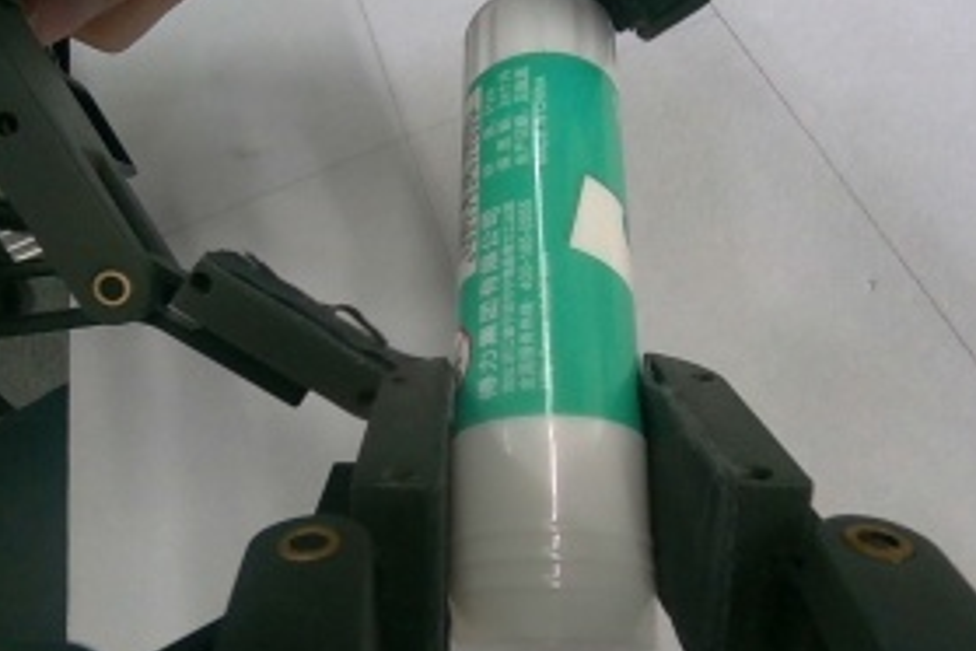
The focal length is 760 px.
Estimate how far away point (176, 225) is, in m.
0.221
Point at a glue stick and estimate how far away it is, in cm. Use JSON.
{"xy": [554, 579], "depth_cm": 7.1}
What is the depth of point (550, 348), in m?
0.080
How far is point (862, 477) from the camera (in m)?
0.143
